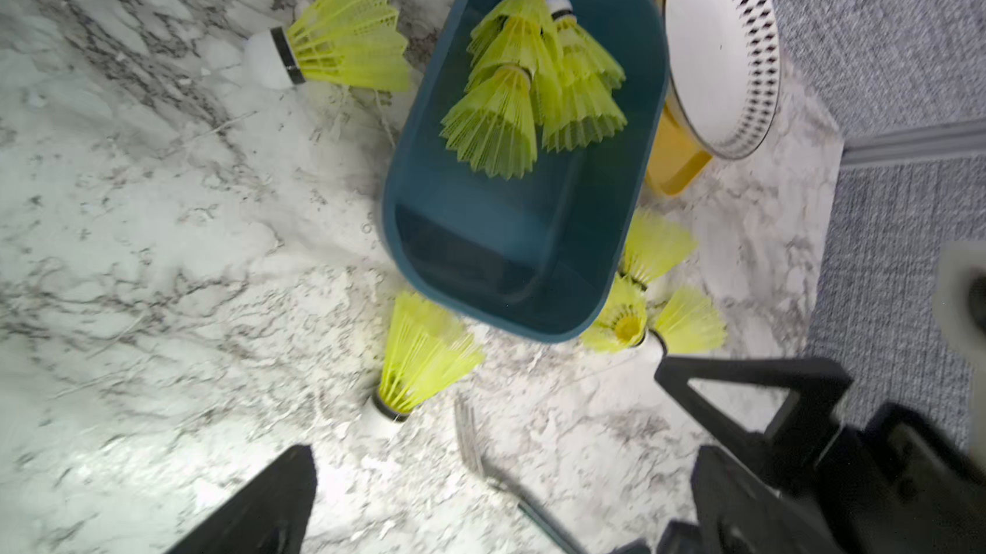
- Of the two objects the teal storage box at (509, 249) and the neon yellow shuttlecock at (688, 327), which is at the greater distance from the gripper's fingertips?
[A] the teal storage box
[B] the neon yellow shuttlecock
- B
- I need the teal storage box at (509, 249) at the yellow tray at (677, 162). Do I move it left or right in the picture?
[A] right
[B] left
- A
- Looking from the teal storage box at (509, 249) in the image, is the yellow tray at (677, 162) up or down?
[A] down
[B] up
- B
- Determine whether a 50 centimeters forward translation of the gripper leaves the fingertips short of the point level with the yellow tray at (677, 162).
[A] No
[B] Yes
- A
